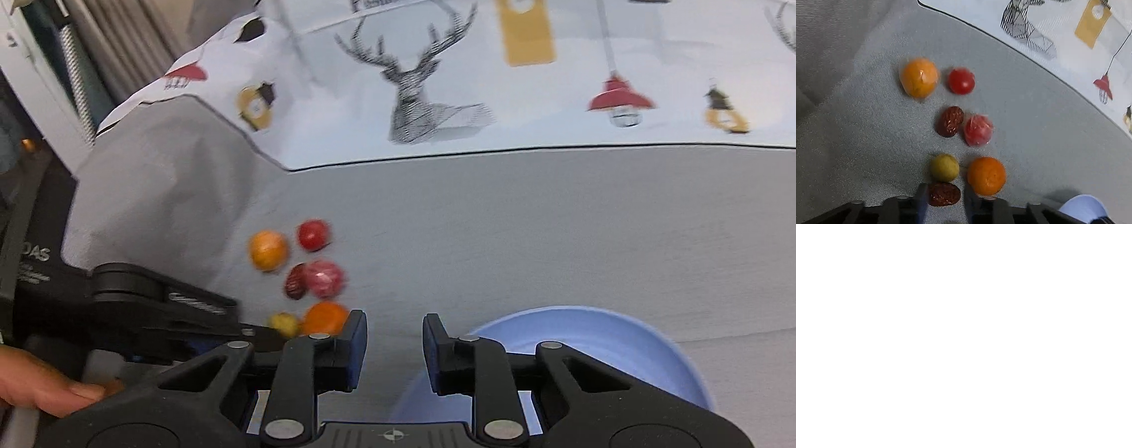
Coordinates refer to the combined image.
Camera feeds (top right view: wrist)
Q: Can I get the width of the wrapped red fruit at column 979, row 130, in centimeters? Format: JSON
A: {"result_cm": 2.9}
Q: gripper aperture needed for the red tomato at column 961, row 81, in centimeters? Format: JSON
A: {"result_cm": 3.1}
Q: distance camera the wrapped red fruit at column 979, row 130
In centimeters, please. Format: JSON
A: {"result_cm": 19.9}
